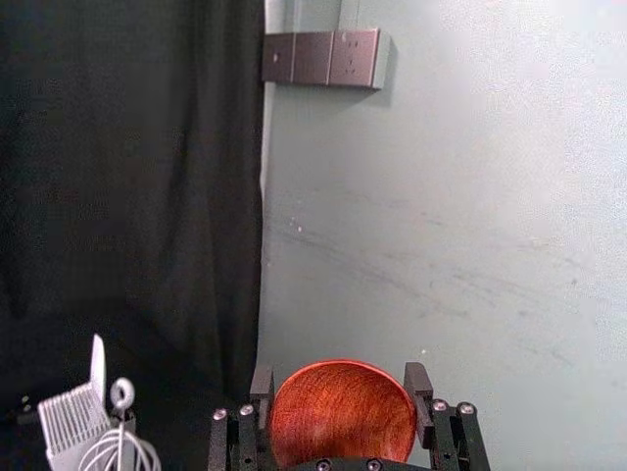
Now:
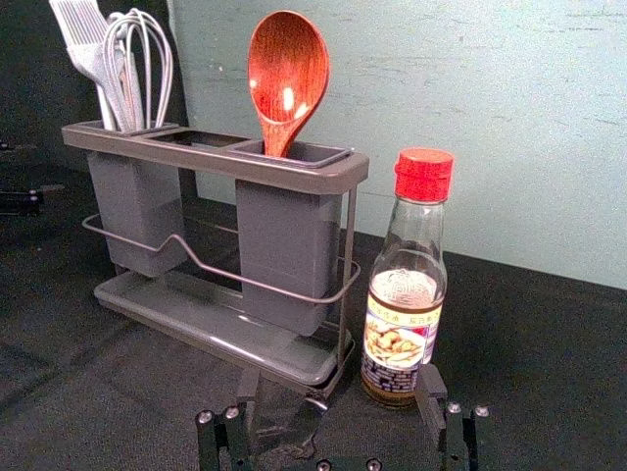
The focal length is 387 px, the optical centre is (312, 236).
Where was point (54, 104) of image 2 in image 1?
[138, 249]
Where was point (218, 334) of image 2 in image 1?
out of view
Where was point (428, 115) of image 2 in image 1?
[520, 349]
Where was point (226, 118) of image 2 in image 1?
[297, 275]
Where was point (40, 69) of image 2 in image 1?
[132, 221]
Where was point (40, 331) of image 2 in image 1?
out of view
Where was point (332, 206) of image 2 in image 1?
out of view
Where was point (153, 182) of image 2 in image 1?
out of view
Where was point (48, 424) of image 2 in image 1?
out of view
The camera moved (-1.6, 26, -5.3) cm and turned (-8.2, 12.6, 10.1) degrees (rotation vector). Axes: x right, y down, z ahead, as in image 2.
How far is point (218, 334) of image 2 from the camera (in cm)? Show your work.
In image 1: out of view, so can't triangulate
Estimated depth ≈ 31.3 cm
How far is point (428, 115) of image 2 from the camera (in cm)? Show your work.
In image 1: (520, 349)
Lens distortion: small
With the camera's turn undone = (520, 349) rotated by (8.2, -12.6, -10.1) degrees = (427, 257)
Parallax in y = 257 − 115 = 142 px
Pixels from centre = 257 − 236 = 21 px
Depth = (focal length × move down − pixels from centre × move ahead) / parallax = (387 × 26 − 21 × (-5.3)) / 142 = (10062 − (-111.3)) / 142 = 10173.3 / 142 = 71.6 cm
